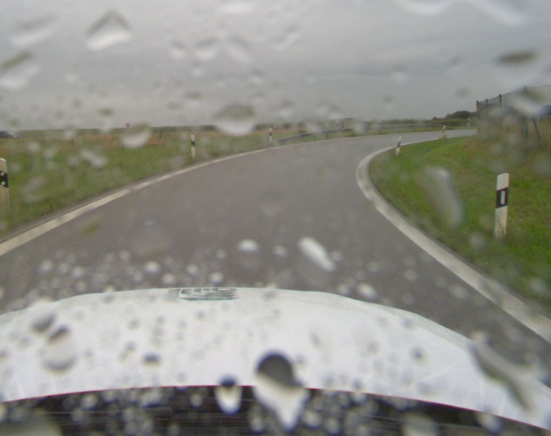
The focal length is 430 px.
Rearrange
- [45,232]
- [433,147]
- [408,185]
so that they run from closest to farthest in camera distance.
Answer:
[45,232]
[408,185]
[433,147]

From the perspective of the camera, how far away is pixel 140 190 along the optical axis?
910 cm

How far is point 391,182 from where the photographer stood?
11.3 meters

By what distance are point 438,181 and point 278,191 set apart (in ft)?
17.9

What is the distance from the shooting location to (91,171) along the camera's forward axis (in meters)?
12.7

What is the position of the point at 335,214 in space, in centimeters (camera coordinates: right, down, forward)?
(97, -11, 790)

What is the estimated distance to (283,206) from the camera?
8.22 metres

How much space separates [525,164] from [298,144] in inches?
596

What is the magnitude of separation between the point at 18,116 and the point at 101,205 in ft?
7.07

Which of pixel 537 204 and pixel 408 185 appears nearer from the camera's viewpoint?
pixel 537 204

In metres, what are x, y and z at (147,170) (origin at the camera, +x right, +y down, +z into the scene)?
(-3.94, -1.38, 12.61)

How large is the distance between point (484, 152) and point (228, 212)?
1077 cm

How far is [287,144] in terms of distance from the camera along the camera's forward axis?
25794 millimetres

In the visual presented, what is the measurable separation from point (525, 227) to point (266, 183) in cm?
536

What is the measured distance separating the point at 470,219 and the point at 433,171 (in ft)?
26.0

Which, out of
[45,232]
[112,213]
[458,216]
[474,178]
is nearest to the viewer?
[45,232]

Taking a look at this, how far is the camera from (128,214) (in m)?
6.98

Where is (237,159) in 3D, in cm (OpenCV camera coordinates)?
(-157, -230, 1708)

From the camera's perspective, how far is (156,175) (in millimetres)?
11808

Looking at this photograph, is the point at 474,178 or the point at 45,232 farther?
the point at 474,178

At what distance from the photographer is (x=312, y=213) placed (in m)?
7.72

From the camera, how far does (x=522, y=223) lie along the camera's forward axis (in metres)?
7.74

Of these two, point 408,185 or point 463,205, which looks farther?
point 408,185
